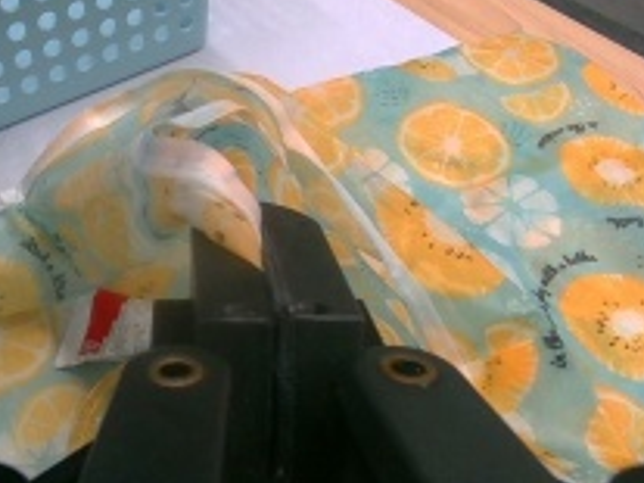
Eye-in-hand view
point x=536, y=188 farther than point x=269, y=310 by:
24.0 cm
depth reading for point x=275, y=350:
8.2 cm
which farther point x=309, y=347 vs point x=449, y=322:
point x=449, y=322
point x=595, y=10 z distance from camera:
157.4 cm
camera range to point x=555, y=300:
28.8 cm
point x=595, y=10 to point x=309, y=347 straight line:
168.0 cm
